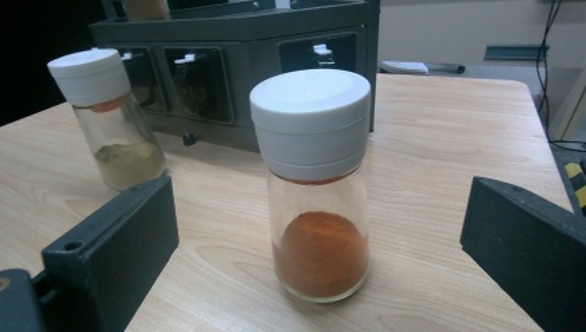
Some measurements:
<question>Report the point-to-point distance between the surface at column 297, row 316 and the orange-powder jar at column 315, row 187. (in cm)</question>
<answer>8.9 centimeters.</answer>
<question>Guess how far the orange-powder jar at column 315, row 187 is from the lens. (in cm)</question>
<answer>13.6 centimeters.</answer>
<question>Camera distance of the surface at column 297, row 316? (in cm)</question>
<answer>17.7 centimeters.</answer>
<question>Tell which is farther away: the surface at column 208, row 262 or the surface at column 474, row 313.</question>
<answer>The surface at column 208, row 262.</answer>
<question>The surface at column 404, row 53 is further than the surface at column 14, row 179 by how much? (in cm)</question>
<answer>107.0 centimeters.</answer>
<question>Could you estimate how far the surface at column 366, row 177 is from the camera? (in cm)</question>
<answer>28.5 centimeters.</answer>
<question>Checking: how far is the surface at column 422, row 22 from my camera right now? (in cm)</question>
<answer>132.2 centimeters.</answer>
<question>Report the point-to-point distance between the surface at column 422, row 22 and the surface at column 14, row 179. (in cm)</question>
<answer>147.3 centimeters.</answer>
